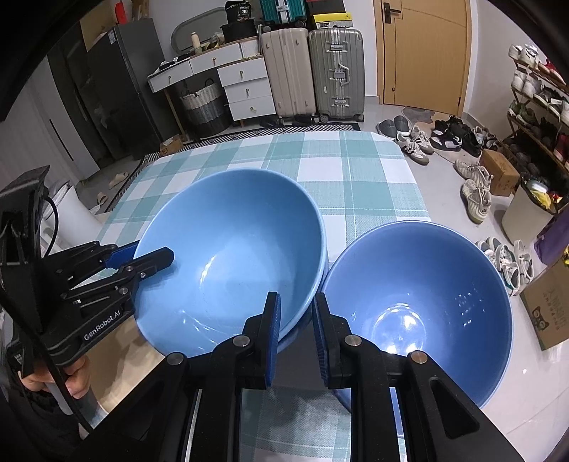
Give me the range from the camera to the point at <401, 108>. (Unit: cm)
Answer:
That's 174.5 centimetres.
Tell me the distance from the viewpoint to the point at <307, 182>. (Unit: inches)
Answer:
Close to 15.0 inches.
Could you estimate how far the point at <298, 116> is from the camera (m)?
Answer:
1.594 metres.
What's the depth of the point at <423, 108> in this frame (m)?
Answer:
Its depth is about 1.763 metres.
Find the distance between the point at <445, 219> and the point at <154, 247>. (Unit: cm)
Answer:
114.3 centimetres
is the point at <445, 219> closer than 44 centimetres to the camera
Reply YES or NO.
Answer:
NO
